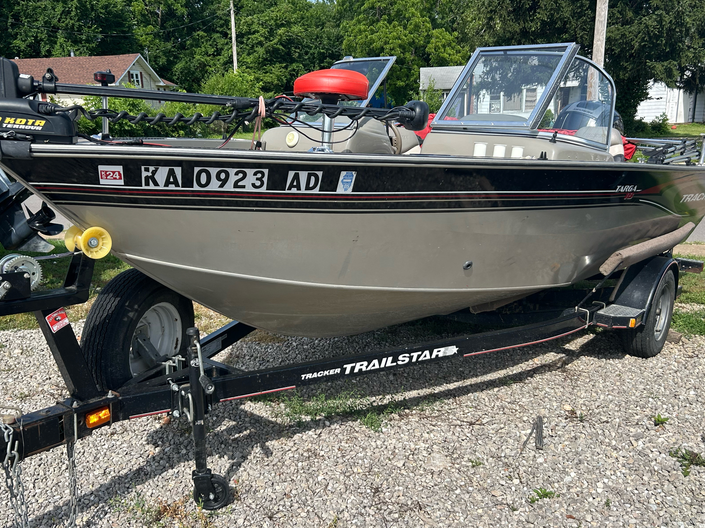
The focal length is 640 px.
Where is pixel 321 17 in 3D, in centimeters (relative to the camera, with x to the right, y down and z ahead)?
(-276, -2151, 5705)

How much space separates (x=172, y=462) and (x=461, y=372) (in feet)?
7.41

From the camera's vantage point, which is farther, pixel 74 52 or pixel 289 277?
pixel 74 52

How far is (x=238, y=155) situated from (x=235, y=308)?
1.07m

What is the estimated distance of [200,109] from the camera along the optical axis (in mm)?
15603

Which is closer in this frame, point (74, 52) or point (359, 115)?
point (359, 115)

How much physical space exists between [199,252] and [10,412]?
2025 mm

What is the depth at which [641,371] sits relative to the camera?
4825 mm

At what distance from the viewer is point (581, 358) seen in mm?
5172

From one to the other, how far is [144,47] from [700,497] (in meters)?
48.9

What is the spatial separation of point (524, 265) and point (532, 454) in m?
1.23

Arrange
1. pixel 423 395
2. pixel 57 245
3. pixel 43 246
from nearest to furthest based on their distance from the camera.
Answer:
pixel 423 395 < pixel 43 246 < pixel 57 245

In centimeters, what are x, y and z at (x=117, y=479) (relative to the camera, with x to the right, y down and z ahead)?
(-123, 113, 330)

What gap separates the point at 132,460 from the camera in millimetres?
3486

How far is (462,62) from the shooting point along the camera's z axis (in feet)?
119

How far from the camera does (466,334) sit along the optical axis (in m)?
5.18

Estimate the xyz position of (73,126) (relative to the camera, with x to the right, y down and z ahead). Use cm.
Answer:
(-124, -61, 285)

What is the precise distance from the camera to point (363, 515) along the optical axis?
120 inches

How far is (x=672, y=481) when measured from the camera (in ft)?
11.0

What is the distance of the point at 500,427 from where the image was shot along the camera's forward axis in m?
3.95

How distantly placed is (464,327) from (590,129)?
74.1 inches

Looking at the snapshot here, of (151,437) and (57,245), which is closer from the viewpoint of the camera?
(151,437)

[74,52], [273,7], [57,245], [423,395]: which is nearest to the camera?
[423,395]
